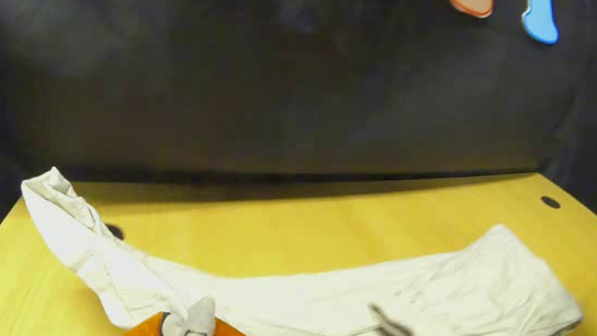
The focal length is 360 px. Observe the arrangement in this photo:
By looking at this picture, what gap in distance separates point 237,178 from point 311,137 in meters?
0.12

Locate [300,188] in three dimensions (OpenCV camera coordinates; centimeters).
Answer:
(0.3, 3.4, 52.4)

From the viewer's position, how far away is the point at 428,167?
568 millimetres

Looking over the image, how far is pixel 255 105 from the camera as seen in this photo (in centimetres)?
38.0

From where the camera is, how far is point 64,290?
263 mm

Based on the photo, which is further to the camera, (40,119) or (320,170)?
(320,170)

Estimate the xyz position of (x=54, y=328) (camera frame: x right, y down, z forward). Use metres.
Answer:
(-0.197, 0.164, 0.219)

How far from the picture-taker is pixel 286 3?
317 millimetres

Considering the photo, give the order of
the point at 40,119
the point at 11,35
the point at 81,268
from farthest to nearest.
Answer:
the point at 40,119
the point at 11,35
the point at 81,268

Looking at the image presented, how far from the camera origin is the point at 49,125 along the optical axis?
31.2 cm

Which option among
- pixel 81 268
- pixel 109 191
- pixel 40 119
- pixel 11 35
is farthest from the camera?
pixel 109 191

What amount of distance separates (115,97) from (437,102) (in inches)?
16.84

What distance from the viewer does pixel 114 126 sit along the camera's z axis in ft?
1.11

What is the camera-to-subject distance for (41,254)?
0.973ft

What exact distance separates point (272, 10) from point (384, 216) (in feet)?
1.13

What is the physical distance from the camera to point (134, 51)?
11.34 inches

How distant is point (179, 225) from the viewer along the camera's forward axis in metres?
0.40

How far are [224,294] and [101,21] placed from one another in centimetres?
31.4

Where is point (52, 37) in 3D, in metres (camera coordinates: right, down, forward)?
(-0.219, -0.142, 0.245)

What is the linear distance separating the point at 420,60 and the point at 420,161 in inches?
7.44

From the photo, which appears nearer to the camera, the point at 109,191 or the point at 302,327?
the point at 302,327

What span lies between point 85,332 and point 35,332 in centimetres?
4.6

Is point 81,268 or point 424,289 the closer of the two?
point 81,268
